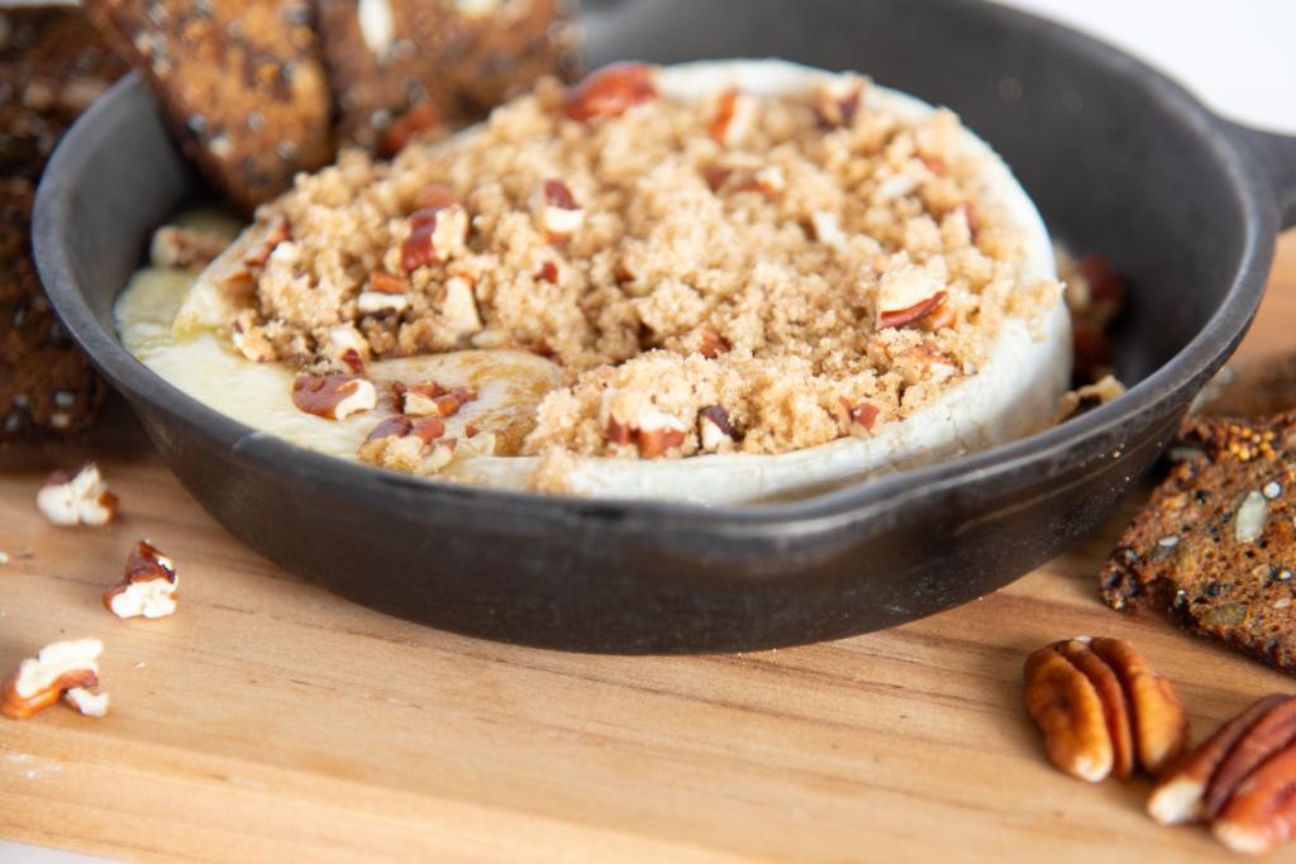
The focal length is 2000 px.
the pecan half at <1102, 709> grip opening ... 2 centimetres
the brie wheel at <525, 377> len ... 11 centimetres
